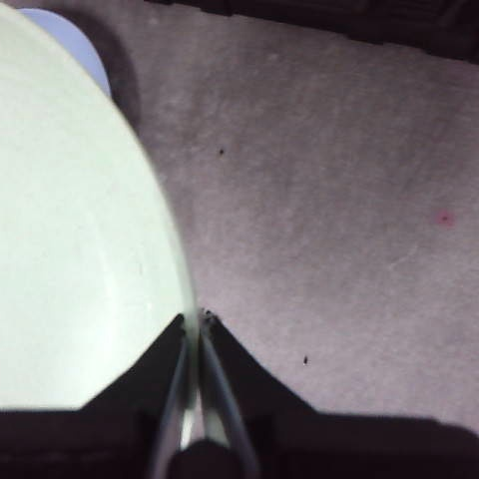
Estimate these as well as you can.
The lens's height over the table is thirty-three centimetres.
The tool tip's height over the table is twenty centimetres.
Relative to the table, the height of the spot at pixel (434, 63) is zero centimetres.
